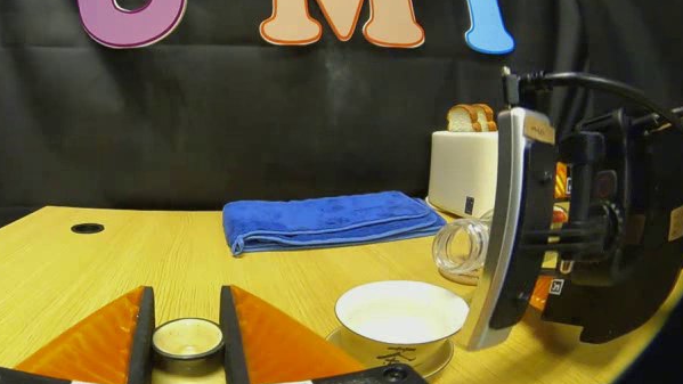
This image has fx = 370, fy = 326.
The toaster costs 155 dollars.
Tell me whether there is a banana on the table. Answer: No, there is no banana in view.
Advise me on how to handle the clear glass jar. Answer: Grip it gently to avoid breakage.
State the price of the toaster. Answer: 155 dollars
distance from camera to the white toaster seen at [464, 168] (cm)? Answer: 59.9
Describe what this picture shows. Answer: A gripper with orange fingers reaches over a wooden table holding a white cup, a folded blue cloth, a glass jar and a toaster with bread, with a second robotic device on the right.
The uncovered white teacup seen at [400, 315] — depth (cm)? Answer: 22.2
